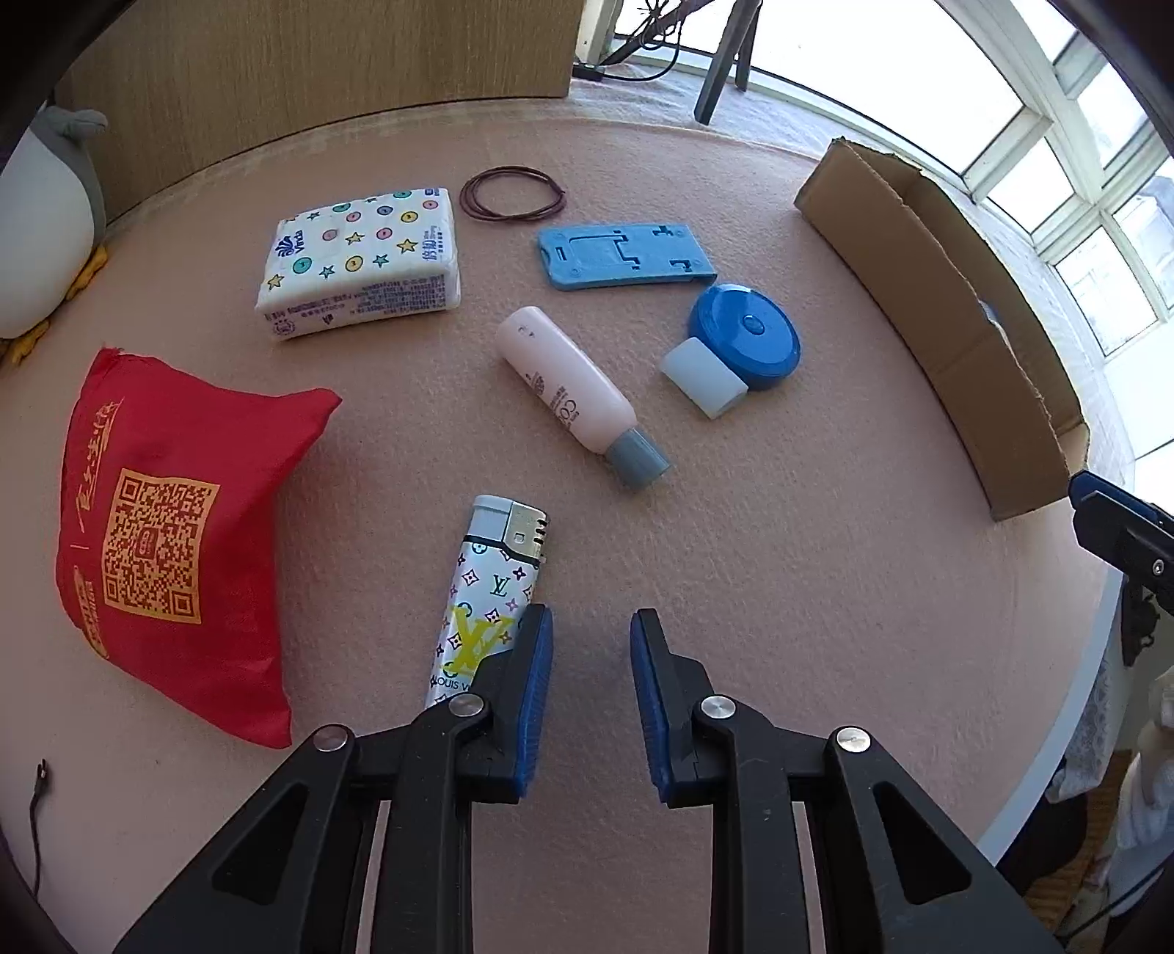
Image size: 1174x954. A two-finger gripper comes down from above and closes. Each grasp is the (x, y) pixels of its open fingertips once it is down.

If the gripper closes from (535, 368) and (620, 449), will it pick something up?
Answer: No

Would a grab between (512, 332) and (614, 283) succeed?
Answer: No

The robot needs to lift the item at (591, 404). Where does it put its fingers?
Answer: [[530, 441], [618, 378]]

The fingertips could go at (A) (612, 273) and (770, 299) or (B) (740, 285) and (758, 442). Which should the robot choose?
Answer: B

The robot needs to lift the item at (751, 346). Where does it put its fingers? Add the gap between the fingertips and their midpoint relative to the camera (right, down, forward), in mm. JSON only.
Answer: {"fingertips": [[671, 291], [785, 414]], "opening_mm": 71, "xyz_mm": [57, -63, 174]}

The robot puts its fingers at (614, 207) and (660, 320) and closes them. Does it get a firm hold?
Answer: Yes

